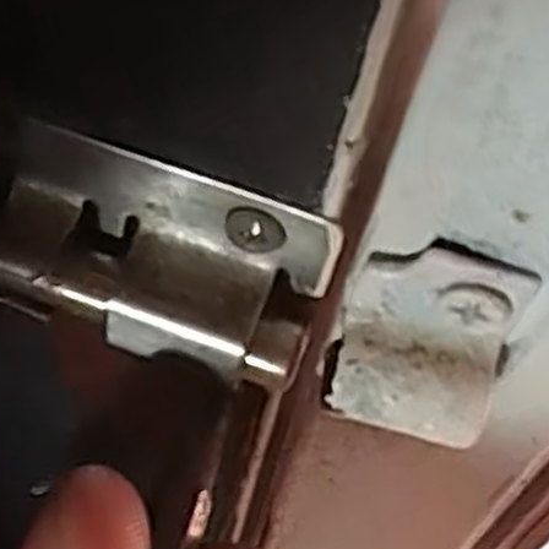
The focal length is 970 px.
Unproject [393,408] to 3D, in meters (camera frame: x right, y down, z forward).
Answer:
(0.012, 0.013, 0.099)

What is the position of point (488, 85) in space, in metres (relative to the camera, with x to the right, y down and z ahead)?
(0.017, -0.015, 0.075)

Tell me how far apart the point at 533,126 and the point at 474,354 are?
2.9 cm

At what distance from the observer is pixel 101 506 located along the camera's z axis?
3.63 inches

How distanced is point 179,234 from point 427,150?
29mm

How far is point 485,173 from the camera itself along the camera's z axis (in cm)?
8.3

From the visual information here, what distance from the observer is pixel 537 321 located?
9.8cm

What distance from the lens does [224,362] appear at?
0.333 ft

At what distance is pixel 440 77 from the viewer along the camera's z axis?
0.076 metres

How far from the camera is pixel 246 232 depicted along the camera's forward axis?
9.8cm

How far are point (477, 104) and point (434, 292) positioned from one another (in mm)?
23

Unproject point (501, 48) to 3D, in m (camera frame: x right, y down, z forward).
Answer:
(0.017, -0.017, 0.072)

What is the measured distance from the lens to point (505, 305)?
9.4cm

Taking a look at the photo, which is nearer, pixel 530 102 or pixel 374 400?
pixel 530 102

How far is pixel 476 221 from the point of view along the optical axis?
0.088 metres

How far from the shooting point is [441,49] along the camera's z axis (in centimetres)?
7.4
